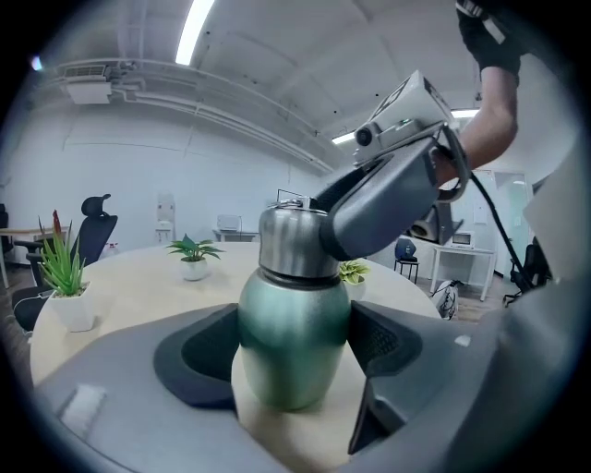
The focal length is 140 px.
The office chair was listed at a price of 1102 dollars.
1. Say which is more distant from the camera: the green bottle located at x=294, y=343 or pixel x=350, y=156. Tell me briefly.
Pixel x=350, y=156 is the more distant one.
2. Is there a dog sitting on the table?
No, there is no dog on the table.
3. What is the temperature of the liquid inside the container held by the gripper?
The photo can't show that.
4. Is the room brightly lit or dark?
The room is brightly lit, with long white lights on the ceiling.
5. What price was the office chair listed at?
The office chair was listed at 1102 dollars.
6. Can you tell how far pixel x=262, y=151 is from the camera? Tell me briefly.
Somewhere near 2.9 metres.
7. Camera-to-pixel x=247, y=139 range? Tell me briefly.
2.6 metres from the camera.
